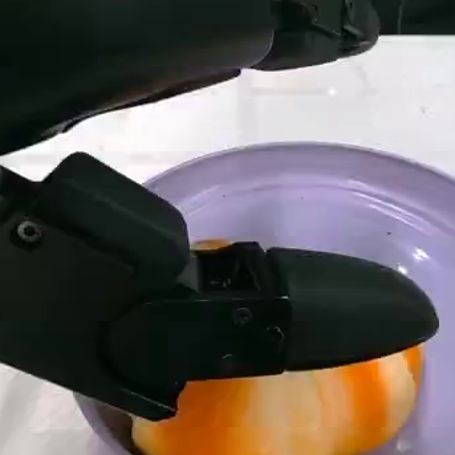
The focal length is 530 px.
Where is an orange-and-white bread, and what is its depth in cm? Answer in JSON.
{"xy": [288, 426], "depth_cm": 14.7}
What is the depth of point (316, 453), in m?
0.150
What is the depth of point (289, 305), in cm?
10.3
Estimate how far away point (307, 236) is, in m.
0.262
